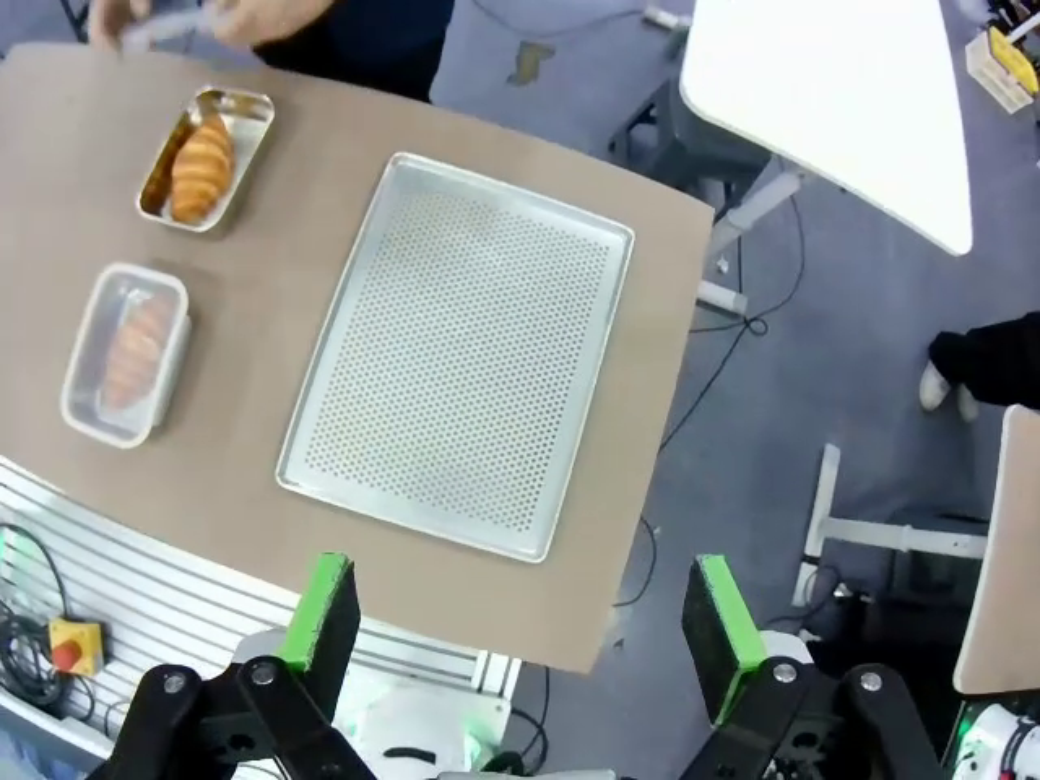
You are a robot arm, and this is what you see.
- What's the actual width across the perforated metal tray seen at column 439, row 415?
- 308 millimetres
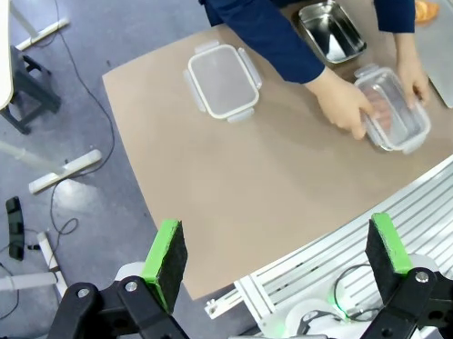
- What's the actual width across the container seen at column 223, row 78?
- 167 millimetres
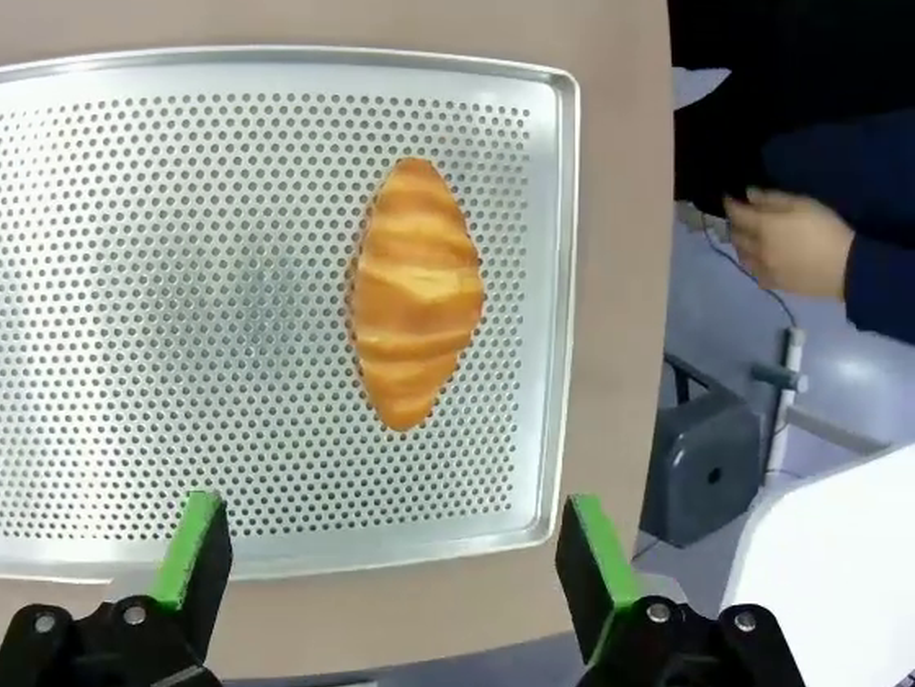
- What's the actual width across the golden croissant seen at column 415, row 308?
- 67 millimetres
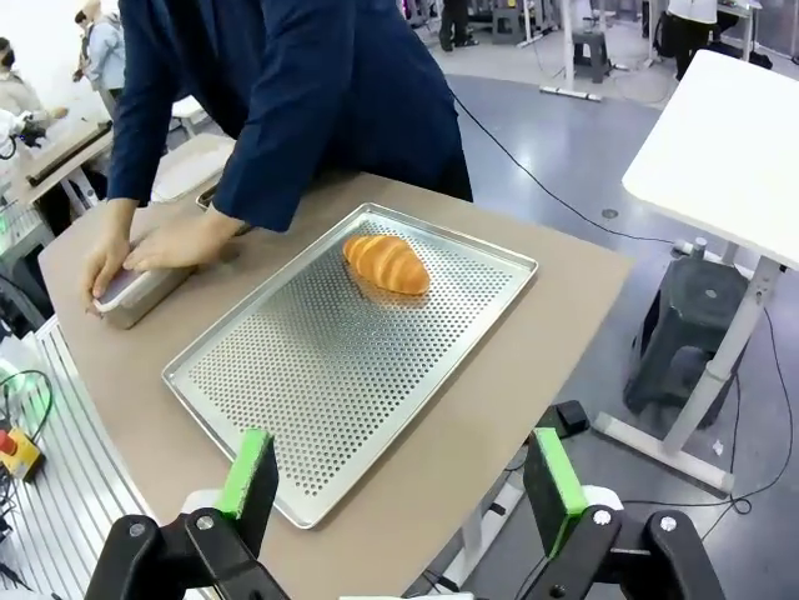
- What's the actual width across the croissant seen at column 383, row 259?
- 66 millimetres
